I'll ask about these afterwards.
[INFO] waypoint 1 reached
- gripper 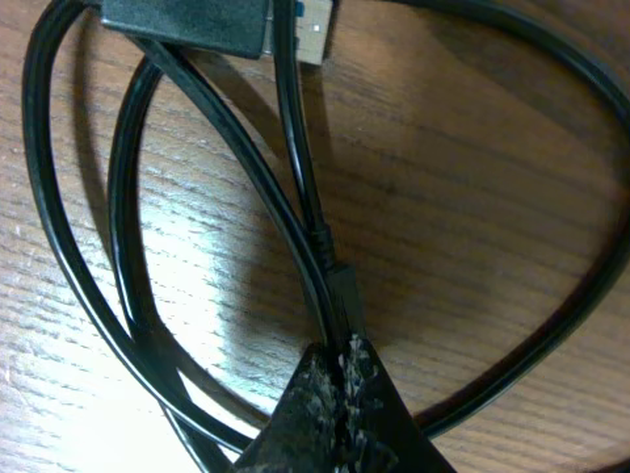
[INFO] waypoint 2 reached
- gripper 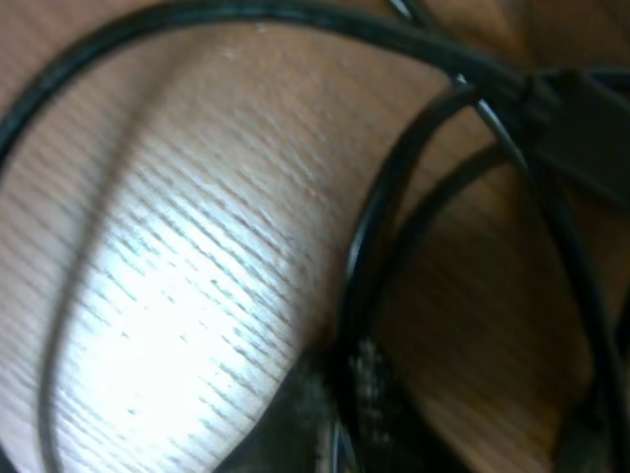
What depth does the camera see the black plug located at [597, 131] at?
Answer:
0.074 m.
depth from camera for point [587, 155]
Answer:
0.075 m.
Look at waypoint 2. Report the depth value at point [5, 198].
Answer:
0.097 m.
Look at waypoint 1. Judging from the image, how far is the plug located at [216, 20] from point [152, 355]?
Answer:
0.074 m.
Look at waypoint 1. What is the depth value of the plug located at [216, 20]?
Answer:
0.078 m.
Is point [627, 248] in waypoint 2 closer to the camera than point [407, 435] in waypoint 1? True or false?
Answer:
False.
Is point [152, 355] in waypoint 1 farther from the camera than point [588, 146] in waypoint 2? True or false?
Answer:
True.
